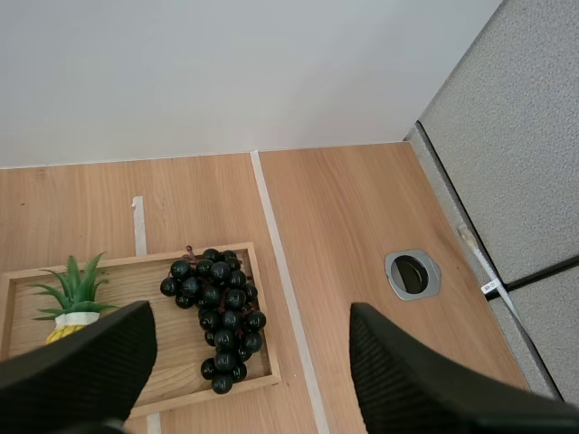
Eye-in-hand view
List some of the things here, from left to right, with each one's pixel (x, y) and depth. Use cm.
- toy pineapple: [78, 308], 32.0 cm
- wooden tray: [175, 380], 35.3 cm
- black grape bunch: [231, 319], 34.6 cm

